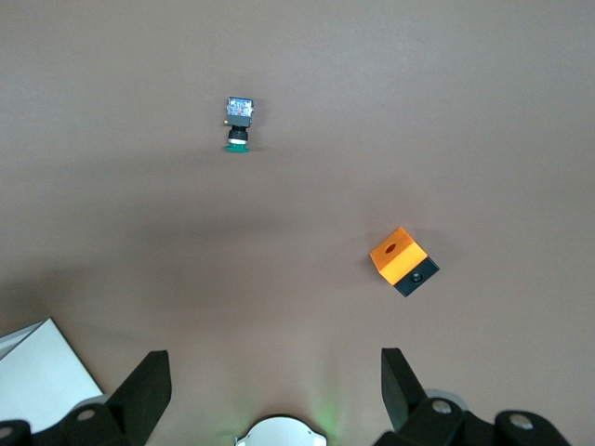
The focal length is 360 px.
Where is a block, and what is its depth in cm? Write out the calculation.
Location: (402, 262)
Edge pixels: (383, 241), (421, 284)
Apparent size = √((421 - 383)² + (284 - 241)²) = 57 px
Physical size ≈ 9.1 cm
Distance from the camera = focal length · physical size / apparent size = 360 · 9.1 / 57 = 57.5 cm
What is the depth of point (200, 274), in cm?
63.2
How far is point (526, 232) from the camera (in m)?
0.618
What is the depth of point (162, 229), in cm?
60.5
